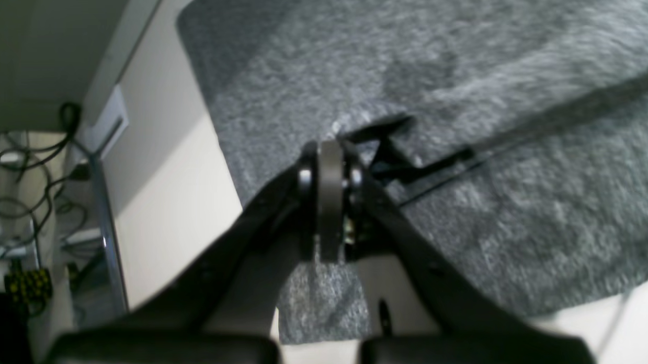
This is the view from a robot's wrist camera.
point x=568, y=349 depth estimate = 4.0 cm
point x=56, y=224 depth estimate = 59.5 cm
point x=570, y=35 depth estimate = 12.3 cm
